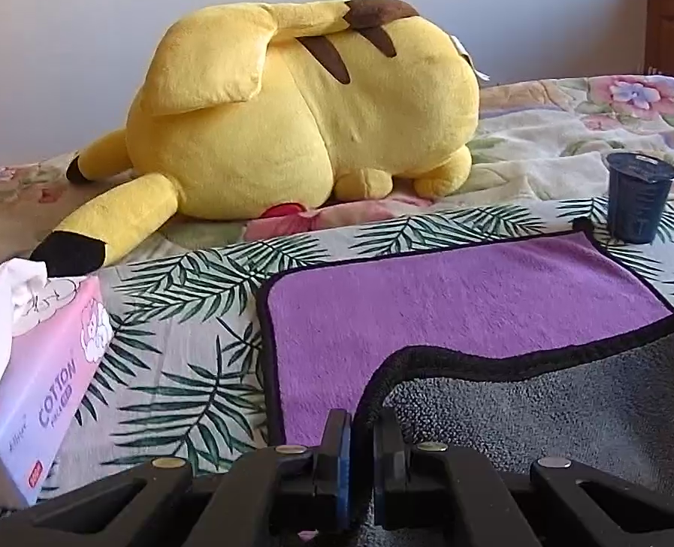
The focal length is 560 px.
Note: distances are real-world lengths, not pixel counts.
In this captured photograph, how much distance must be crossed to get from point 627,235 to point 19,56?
1585 mm

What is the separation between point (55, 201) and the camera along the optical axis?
653 millimetres

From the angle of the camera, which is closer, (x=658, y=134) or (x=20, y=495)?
(x=20, y=495)

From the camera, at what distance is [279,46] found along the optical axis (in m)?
0.559

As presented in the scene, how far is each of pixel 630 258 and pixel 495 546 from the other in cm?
42.7

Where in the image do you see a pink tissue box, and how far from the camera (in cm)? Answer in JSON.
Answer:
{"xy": [7, 379], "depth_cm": 25.3}

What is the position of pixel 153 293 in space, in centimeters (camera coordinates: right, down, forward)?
(-14.3, 1.5, 42.1)

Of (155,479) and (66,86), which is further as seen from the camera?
(66,86)

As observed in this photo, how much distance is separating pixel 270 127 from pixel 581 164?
0.397m

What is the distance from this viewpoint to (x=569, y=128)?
2.543ft

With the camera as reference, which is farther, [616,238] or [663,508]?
[616,238]

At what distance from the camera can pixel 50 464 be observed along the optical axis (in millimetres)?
268

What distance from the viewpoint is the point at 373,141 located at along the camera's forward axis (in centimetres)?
57.2

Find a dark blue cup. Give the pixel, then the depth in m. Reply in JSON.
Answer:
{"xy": [639, 197], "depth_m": 0.424}

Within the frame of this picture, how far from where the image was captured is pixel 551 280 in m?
0.395

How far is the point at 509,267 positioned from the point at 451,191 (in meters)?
0.218

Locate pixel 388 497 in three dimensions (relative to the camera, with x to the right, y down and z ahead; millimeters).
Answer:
(9, 41, 95)

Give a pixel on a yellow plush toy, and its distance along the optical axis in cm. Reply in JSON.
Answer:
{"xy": [308, 118], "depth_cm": 55.0}

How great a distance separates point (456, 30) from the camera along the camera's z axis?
1.538 m

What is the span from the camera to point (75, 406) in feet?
1.004
